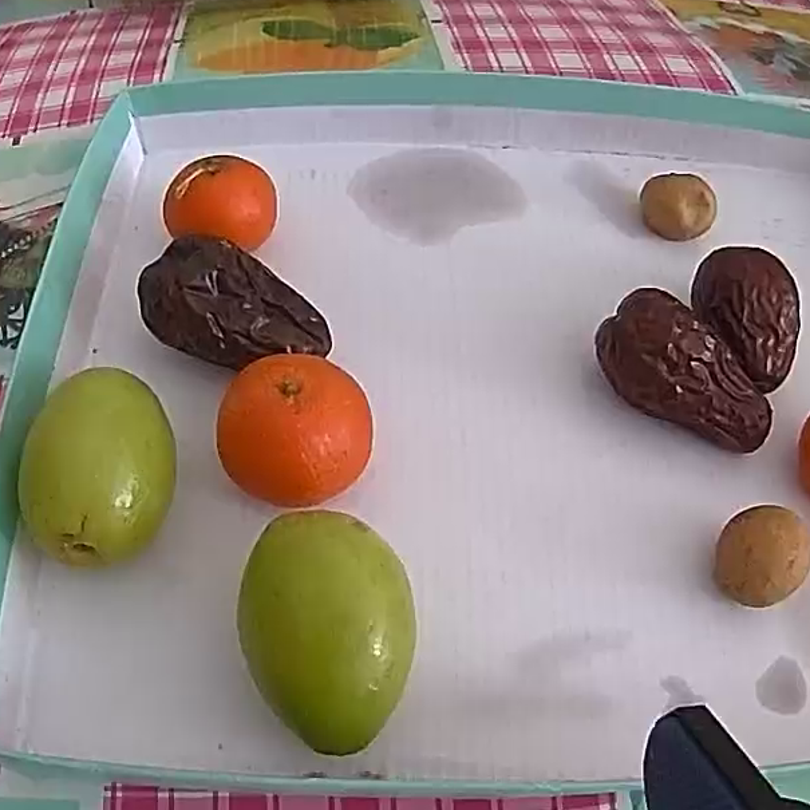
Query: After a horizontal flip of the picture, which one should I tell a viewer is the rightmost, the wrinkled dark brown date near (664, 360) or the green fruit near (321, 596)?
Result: the green fruit
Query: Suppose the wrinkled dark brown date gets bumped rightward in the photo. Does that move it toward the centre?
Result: no
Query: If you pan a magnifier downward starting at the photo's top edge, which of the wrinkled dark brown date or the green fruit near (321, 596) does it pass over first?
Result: the wrinkled dark brown date
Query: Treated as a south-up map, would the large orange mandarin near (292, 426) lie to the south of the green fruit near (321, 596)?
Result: yes
